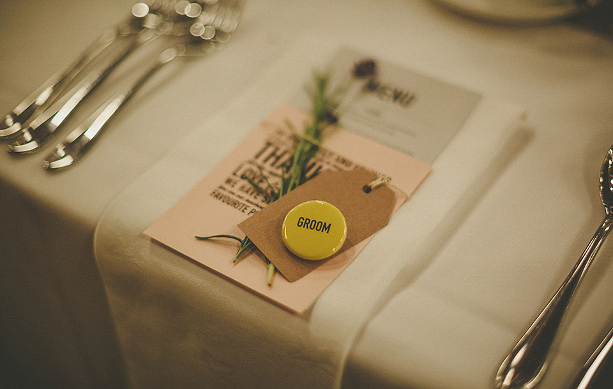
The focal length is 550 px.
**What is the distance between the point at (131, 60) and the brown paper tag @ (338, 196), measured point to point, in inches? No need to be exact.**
8 in

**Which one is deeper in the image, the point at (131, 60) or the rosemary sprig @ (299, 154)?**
The point at (131, 60)

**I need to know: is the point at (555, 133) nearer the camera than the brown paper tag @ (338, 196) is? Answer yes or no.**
No

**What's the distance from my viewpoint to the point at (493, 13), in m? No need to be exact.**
0.41 m

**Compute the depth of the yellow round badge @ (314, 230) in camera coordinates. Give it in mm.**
272 mm

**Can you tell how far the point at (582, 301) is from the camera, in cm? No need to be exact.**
27 cm

